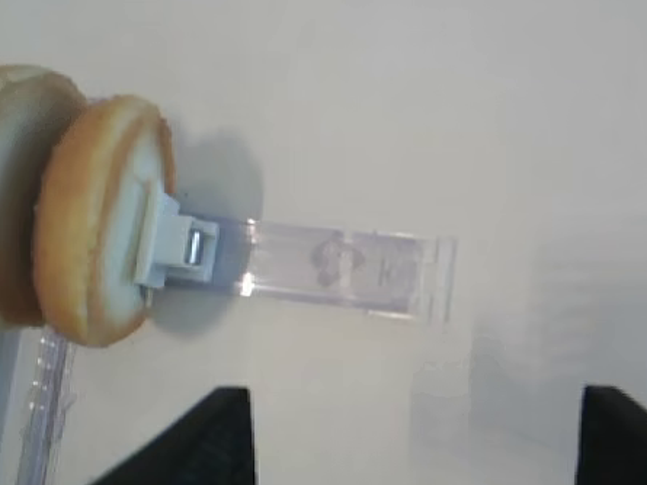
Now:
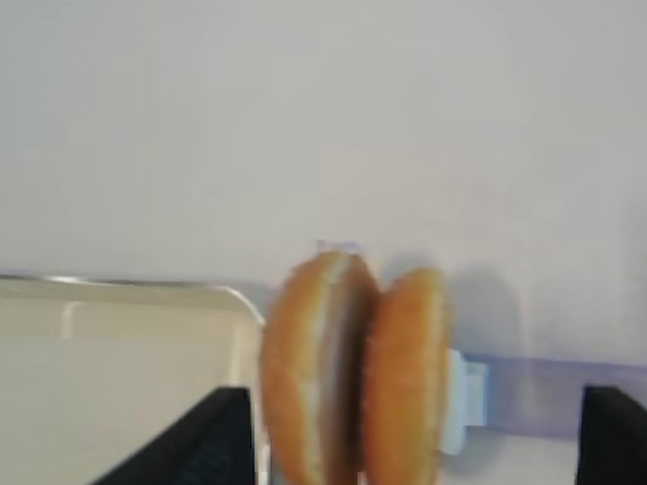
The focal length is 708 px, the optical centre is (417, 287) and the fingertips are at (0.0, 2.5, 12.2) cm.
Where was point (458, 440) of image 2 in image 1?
[149, 269]
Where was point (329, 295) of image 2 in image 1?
[1, 88]
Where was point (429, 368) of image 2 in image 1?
[98, 169]
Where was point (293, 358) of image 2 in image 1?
out of view
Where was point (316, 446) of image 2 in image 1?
out of view
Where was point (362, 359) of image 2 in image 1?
[44, 166]
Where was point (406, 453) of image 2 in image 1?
[64, 251]
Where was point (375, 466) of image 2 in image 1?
[37, 269]
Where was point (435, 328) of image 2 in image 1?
[114, 135]
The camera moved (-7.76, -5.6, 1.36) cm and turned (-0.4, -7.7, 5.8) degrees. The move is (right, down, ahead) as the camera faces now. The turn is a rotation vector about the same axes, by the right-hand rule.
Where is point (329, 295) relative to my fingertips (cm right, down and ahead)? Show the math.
Match in image 1: (1, 88)
Lens distortion: small
Corrected for the turn = (1, 88) rotated by (0.4, 7.7, -5.8) degrees = (103, 132)
Shift in x = 103 - 329 = -226 px
Pixels from centre = 103 - 417 = -314 px
Depth = (focal length × move right - pixels from centre × move ahead) / shift = (708 × (-7.76) - (-314) × 1.36) / (-226) = (-5494.08 - (-427.04)) / (-226) = -5067.04 / (-226) = 22.4 cm
Right of the camera = (x - centre x) × depth / focal length = (329 - 417) × 22.4 / 708 = -2.8 cm
Down from the camera = (y - centre y) × depth / focal length = (295 - 287) × 22.4 / 708 = 0.3 cm
Offset = (right, down, depth) - fingertips = (-2.8, 0.3, 22.4) - (0.0, 2.5, 12.2) = (-2.8, -2.2, 10.2) cm
Between the fingers? no
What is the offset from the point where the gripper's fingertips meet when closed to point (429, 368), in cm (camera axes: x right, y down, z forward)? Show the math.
Match in image 1: (98, 169)
Lens distortion: small
Corrected for the turn = (98, 169) rotated by (0.4, 7.7, -5.8) degrees = (196, 197)
Shift in x = 196 - 429 = -233 px
Pixels from centre = 196 - 417 = -221 px
Depth = (focal length × move right - pixels from centre × move ahead) / shift = (708 × (-7.76) - (-221) × 1.36) / (-233) = (-5494.08 - (-300.56)) / (-233) = -5193.52 / (-233) = 22.3 cm
Right of the camera = (x - centre x) × depth / focal length = (429 - 417) × 22.3 / 708 = 0.4 cm
Down from the camera = (y - centre y) × depth / focal length = (368 - 287) × 22.3 / 708 = 2.6 cm
Offset = (right, down, depth) - fingertips = (0.4, 2.6, 22.3) - (0.0, 2.5, 12.2) = (0.4, 0.1, 10.1) cm
Between the fingers? no
